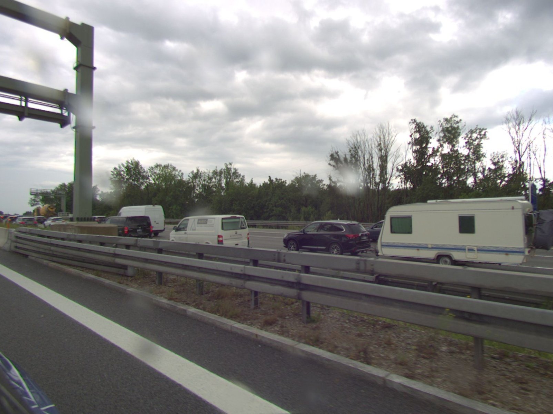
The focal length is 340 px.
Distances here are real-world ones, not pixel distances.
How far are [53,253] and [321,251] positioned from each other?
1058cm

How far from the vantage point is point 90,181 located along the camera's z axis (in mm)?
15443

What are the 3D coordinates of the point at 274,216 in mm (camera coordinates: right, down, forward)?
(-231, 2131, 79941)

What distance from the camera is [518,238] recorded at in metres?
10.5

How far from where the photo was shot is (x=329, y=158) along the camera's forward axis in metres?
63.5

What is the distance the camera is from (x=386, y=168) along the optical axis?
208 ft

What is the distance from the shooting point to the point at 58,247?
9.63m

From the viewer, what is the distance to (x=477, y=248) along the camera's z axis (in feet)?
37.1

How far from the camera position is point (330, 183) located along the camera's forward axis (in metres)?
74.5

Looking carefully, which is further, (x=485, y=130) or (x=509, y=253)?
(x=485, y=130)

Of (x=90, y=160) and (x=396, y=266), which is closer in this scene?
(x=396, y=266)

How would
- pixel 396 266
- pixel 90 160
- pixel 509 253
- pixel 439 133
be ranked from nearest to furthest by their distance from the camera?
pixel 509 253 < pixel 396 266 < pixel 90 160 < pixel 439 133

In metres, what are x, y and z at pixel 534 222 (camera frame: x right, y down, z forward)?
(7.90, 0.45, 10.16)

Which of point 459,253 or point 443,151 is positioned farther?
point 443,151

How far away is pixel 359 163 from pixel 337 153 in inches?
213

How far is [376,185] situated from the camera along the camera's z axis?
6711 centimetres

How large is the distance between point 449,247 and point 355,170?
204ft

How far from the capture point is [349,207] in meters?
73.5

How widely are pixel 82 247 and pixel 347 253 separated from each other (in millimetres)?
10335

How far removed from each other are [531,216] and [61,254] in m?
13.6

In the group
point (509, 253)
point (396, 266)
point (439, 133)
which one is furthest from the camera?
point (439, 133)

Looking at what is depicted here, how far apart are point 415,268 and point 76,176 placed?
1458 centimetres

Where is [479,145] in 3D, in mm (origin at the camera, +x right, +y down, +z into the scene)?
(37963, -11168, 62540)
